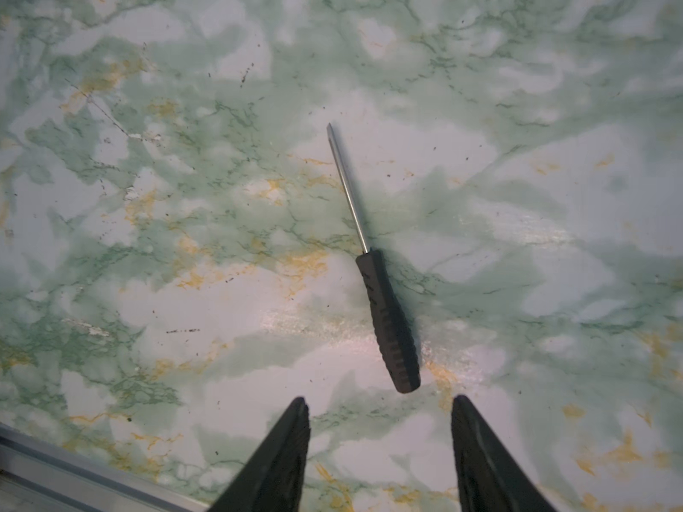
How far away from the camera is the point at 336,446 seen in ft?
0.618

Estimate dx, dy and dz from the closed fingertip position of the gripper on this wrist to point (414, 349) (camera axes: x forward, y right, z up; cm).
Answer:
(6.4, 3.3, -0.1)

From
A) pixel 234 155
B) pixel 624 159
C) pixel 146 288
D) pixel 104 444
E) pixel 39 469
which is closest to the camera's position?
pixel 624 159

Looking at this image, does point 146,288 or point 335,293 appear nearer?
point 335,293

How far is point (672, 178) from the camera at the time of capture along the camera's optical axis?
0.121 meters

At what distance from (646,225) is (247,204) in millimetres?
217

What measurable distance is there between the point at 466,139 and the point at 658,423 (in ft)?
0.558

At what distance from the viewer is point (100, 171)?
217 millimetres

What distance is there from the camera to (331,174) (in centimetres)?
16.9

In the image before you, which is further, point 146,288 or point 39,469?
point 39,469

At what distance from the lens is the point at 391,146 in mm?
157

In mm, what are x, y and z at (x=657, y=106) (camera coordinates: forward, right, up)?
(119, 150, 67)

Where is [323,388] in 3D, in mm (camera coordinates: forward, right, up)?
(186, -10, -78)

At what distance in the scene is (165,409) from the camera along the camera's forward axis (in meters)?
0.226

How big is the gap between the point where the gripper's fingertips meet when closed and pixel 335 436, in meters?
0.111

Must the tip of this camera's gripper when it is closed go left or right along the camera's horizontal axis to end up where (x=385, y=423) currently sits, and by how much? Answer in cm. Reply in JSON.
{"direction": "right", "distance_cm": 1.9}

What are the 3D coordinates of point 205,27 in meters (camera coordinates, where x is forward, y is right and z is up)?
(0.181, -0.082, 0.130)

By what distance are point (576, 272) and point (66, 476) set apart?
39.9 centimetres

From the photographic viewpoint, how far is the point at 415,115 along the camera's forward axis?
5.95 inches

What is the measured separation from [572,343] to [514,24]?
0.157 metres

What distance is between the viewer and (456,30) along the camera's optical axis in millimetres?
141

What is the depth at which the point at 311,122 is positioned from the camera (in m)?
0.168

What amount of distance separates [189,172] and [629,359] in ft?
0.895

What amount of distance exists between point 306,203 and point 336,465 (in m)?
0.159

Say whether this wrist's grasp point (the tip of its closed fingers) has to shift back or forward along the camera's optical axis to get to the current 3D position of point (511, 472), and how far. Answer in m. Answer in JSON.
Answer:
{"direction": "back", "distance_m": 0.038}

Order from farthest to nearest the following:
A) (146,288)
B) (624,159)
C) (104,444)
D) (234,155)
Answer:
(104,444), (146,288), (234,155), (624,159)

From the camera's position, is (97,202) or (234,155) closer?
(234,155)
